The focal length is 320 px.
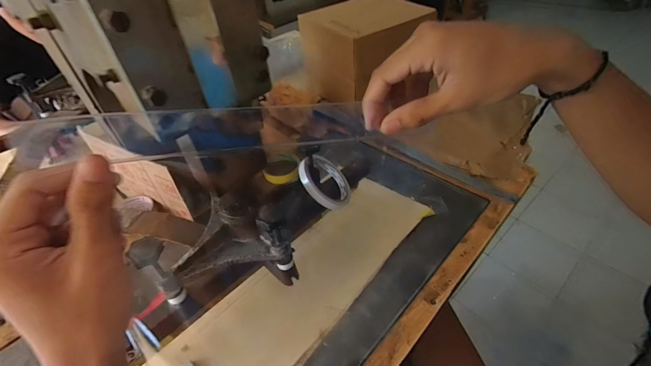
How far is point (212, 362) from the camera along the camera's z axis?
0.423 meters

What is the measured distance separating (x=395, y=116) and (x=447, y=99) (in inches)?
1.52

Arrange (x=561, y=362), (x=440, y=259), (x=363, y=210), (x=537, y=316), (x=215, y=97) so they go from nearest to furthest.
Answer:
1. (x=215, y=97)
2. (x=440, y=259)
3. (x=363, y=210)
4. (x=561, y=362)
5. (x=537, y=316)

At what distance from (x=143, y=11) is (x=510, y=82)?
0.255m

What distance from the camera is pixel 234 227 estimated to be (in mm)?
391

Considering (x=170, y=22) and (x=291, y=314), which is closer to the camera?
(x=170, y=22)

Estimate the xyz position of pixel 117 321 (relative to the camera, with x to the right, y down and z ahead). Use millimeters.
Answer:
(-124, 83, 189)

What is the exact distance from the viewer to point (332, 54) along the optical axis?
775 mm

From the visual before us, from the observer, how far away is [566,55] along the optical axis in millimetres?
210

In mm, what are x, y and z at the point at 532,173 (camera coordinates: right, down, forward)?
(424, -19, 648)

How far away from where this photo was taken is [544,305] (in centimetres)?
136.4

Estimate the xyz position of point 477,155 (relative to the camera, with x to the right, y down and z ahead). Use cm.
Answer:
(33.9, -6.2, 70.5)

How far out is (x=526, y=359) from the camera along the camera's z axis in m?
1.238

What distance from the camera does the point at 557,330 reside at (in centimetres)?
131.5

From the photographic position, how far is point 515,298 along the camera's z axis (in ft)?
4.659

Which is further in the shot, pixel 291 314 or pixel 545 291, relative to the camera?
pixel 545 291

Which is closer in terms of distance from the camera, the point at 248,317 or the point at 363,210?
the point at 248,317

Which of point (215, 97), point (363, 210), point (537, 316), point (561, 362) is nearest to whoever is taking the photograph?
point (215, 97)

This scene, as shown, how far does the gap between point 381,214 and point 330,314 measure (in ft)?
0.673

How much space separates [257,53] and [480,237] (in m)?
0.466

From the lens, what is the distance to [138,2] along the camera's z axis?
0.208 metres

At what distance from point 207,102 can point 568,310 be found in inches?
64.17

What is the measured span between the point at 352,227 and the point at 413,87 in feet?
1.114
